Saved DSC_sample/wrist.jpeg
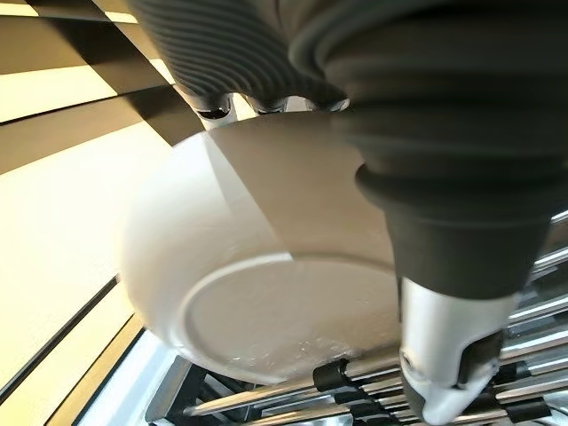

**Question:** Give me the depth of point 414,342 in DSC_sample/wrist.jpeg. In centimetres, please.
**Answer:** 7.7cm

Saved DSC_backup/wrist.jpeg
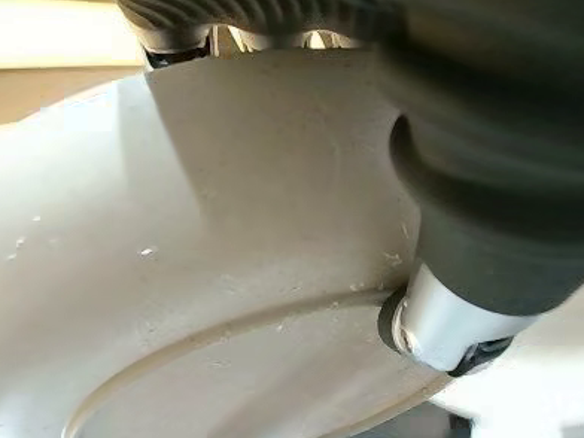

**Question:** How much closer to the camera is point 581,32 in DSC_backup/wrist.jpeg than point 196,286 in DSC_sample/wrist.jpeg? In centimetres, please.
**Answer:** 7.0cm

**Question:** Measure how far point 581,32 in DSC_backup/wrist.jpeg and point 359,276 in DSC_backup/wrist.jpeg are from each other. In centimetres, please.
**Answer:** 5.9cm

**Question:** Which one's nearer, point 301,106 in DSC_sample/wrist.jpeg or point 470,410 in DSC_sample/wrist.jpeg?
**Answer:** Point 301,106 in DSC_sample/wrist.jpeg

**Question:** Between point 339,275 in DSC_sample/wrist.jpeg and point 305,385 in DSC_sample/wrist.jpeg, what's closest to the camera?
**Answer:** Point 339,275 in DSC_sample/wrist.jpeg

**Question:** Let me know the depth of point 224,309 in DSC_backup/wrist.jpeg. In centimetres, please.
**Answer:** 9.4cm

